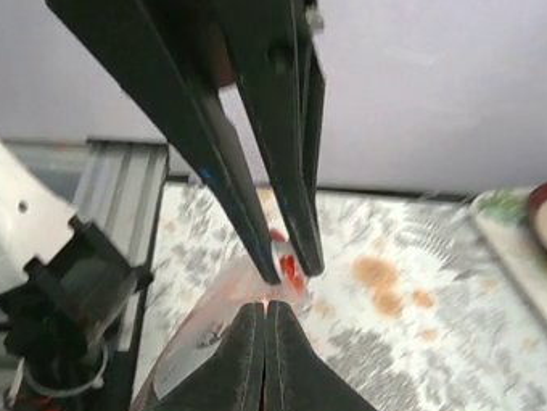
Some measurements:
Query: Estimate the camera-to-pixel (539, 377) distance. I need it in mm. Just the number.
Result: 570
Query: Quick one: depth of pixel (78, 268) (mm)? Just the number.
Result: 426
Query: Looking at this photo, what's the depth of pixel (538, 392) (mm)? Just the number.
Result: 557
